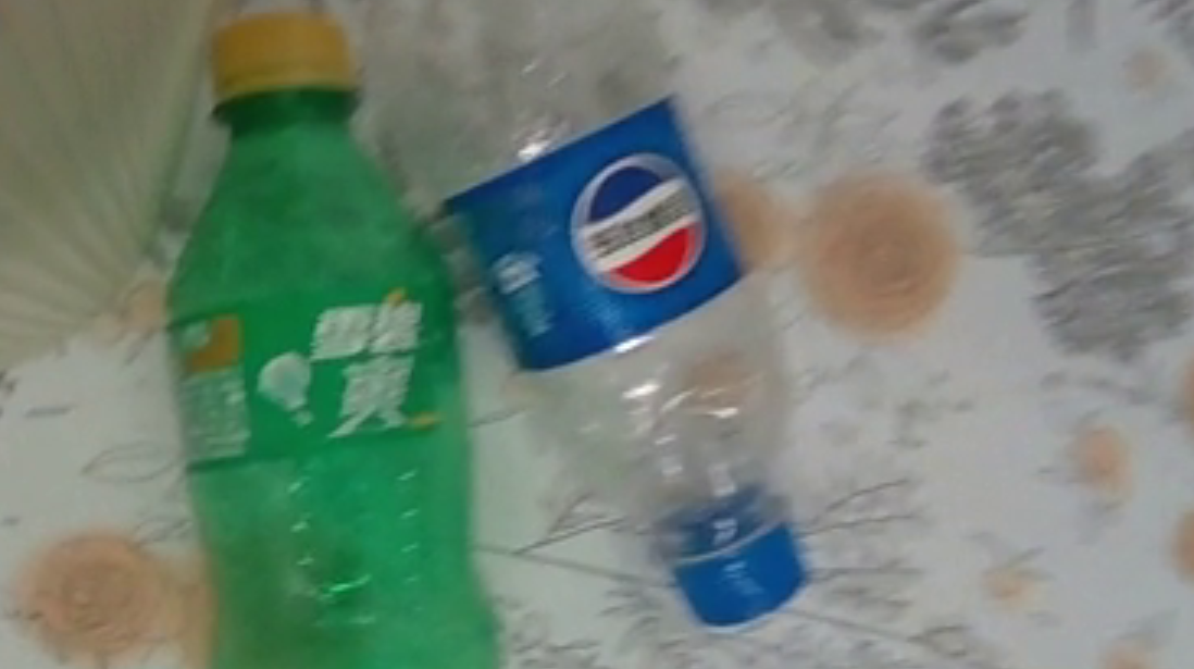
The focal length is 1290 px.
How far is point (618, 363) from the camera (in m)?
0.26
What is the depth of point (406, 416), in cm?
25.0
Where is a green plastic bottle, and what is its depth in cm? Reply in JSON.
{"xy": [308, 295], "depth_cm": 24.6}
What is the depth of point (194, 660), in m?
0.29
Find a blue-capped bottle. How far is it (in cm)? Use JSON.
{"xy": [526, 99], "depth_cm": 26.0}
